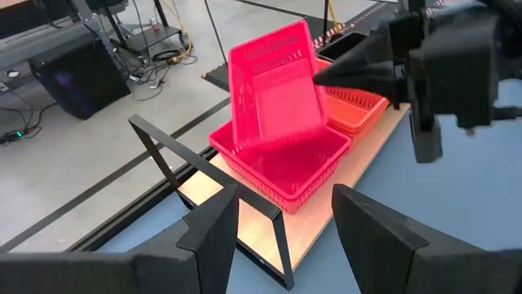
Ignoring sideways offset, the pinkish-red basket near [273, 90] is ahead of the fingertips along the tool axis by 12 in.
